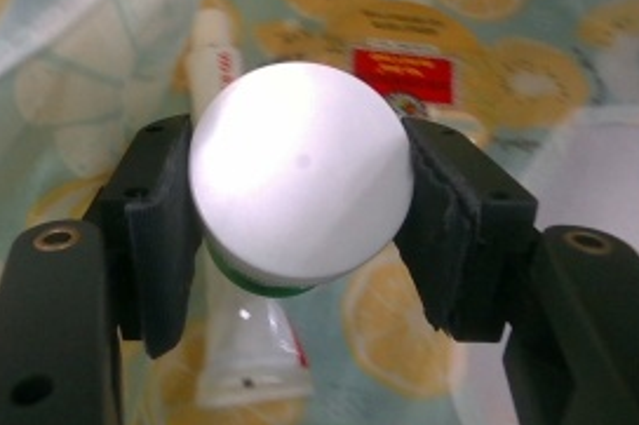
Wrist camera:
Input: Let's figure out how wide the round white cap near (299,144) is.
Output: About 0.037 metres
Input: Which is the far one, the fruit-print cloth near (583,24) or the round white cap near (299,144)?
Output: The fruit-print cloth
